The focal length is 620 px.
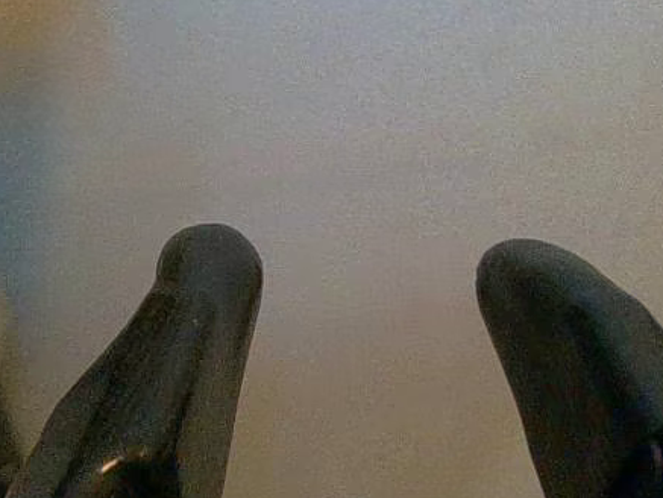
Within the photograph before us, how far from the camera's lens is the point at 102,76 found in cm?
30.8

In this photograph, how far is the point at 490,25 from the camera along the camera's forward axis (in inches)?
13.89

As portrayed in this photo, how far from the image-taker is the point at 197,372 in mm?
67

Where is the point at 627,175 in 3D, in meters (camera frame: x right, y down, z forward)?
(0.213, -0.053, 0.443)

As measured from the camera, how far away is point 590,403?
7.0 cm

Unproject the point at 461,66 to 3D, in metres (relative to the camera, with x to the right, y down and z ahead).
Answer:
(0.077, -0.109, 0.362)

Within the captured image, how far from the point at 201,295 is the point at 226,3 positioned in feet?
0.868

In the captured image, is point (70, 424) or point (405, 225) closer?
point (70, 424)

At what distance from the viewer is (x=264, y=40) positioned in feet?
1.054

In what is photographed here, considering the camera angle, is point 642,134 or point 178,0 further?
point 642,134

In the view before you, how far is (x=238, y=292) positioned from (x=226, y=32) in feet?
0.851

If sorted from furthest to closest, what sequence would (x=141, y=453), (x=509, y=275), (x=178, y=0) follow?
1. (x=178, y=0)
2. (x=509, y=275)
3. (x=141, y=453)

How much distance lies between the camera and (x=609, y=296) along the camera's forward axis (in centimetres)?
7.9

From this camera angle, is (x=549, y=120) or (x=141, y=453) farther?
(x=549, y=120)

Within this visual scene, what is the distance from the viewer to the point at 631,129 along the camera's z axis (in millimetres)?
421

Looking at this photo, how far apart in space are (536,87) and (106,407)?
37.4cm

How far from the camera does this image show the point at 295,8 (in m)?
0.316

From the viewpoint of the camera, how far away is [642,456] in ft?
0.205

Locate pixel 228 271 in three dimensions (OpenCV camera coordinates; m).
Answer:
(-0.015, 0.003, 0.088)

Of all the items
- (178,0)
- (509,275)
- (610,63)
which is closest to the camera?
(509,275)

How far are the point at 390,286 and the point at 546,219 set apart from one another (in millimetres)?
123

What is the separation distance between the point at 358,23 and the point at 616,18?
0.544 ft
